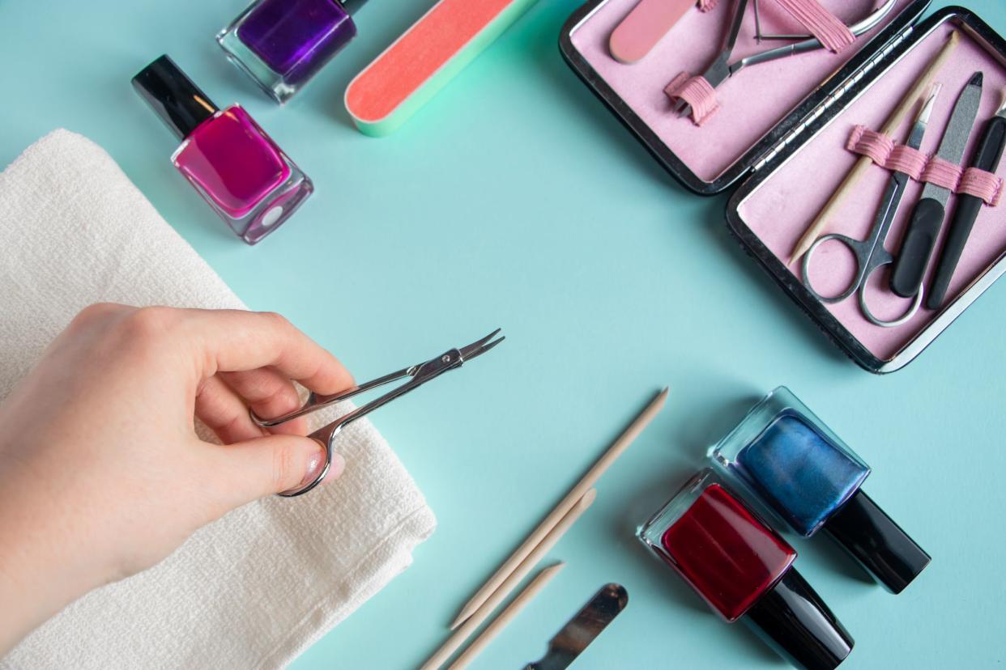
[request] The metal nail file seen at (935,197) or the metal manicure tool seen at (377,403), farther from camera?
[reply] metal nail file
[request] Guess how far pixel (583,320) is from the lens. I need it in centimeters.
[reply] 39.8
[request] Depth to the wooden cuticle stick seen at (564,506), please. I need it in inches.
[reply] 15.2
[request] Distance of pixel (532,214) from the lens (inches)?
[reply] 15.8
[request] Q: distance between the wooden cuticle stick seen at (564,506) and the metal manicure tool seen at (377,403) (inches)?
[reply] 3.5
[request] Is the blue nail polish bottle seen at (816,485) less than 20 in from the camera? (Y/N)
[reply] Y
